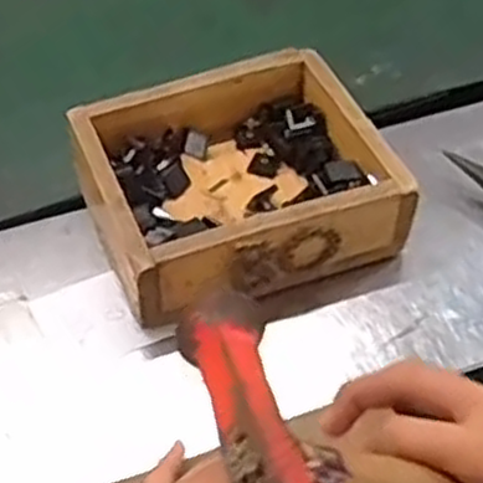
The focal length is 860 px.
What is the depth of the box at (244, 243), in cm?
56.6
